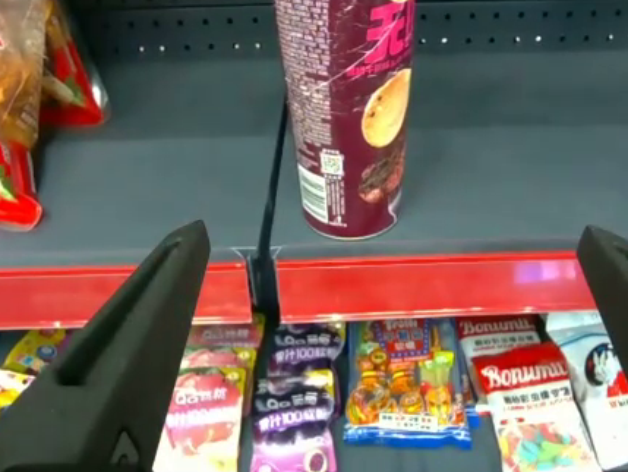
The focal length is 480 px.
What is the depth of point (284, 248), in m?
0.296
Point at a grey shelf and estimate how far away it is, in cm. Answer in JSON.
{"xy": [554, 181], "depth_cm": 34.3}
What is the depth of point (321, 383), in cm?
64.5
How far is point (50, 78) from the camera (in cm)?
38.0
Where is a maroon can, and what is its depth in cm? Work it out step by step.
Pixel: (338, 122)
Opposite edges: (289, 114), (407, 114)
Span in the image = 407 - 289 = 118 px
Physical span ≈ 6.3 cm
Depth = focal length × physical span / span in the image = 480 × 6.3 / 118 = 25.6 cm
